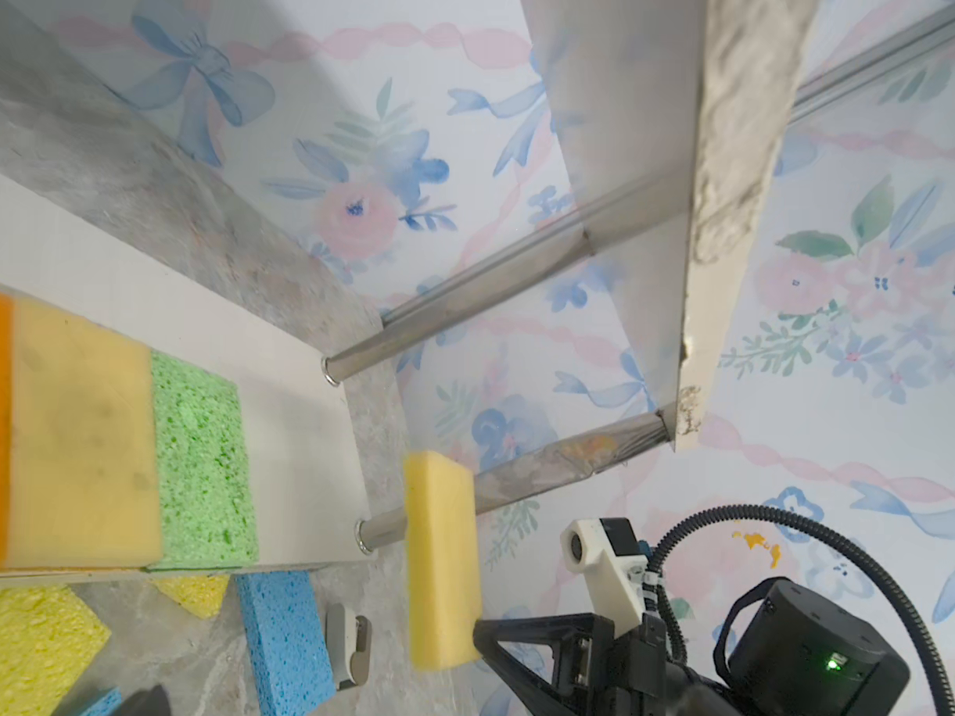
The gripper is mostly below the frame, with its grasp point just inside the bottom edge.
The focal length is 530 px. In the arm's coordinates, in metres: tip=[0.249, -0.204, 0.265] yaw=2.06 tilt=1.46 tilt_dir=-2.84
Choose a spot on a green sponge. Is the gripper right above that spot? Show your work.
Green sponge: at (196, 408)
Going straight down, the gripper lands: left of the picture
Error right in the picture ≈ 0.016 m
Error up in the picture ≈ 0.202 m
Picture right, in the arm's axes = (cos(yaw), sin(yaw)) = (cos(2.06), sin(2.06)) = (-0.470, 0.883)
Picture up, in the arm's axes = (-sin(yaw), cos(yaw)) = (-0.883, -0.470)
Move = error right × picture right + error up × picture up = 0.016 × (-0.470, 0.883) + 0.202 × (-0.883, -0.470) = (-0.186, -0.081) m
Goal = tip + move = (0.249, -0.204) + (-0.186, -0.081) = (0.063, -0.285) m
Length of the move = √((-0.186)² + (-0.081)²) = 0.203 m
Lined up (within 0.02 m)? 0.203 ≥ 0.02, so no
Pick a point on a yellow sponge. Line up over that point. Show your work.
Yellow sponge: at (436, 479)
Going straight down, the gripper lands: left of the picture
Error right in the picture ≈ 0.121 m
Error up in the picture ≈ 0.184 m
Picture right, in the arm's axes = (cos(yaw), sin(yaw)) = (cos(2.06), sin(2.06)) = (-0.470, 0.883)
Picture up, in the arm's axes = (-sin(yaw), cos(yaw)) = (-0.883, -0.470)
Move = error right × picture right + error up × picture up = 0.121 × (-0.470, 0.883) + 0.184 × (-0.883, -0.470) = (-0.219, 0.020) m
Goal = tip + move = (0.249, -0.204) + (-0.219, 0.020) = (0.030, -0.184) m
Length of the move = √((-0.219)² + 0.020²) = 0.220 m
Lined up to begin with (within 0.02 m)? 0.220 ≥ 0.02, so no
